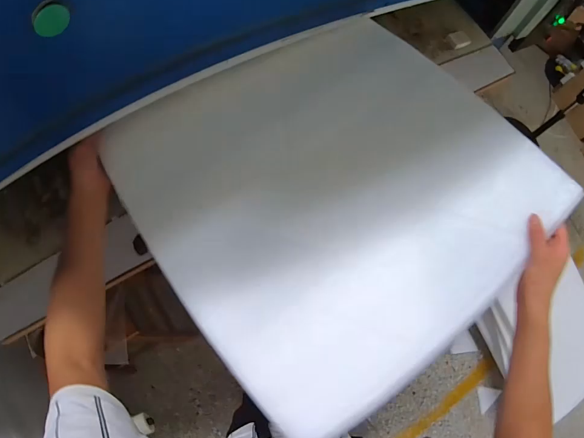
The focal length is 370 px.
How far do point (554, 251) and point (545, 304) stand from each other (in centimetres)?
7.0

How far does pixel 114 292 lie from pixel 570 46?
3.229m

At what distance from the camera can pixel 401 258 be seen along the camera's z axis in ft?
1.413

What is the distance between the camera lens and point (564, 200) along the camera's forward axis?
0.409 metres

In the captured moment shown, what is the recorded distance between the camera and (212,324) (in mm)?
427

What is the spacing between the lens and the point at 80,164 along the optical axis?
48.5 cm

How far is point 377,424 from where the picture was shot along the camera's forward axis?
4.614 feet

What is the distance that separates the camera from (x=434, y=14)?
80.8 cm

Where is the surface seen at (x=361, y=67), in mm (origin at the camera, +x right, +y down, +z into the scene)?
(101, -223, 511)

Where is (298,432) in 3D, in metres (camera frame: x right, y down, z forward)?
(0.006, 0.253, 0.388)

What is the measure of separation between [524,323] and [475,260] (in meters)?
0.111

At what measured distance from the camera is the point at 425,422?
1.452m

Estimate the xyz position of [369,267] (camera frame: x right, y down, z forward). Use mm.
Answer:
(91, 58, 431)

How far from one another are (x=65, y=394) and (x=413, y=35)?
1.017 m

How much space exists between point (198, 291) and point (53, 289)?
7.93 inches

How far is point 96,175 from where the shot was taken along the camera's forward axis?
0.486 meters

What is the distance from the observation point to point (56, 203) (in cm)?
62.7
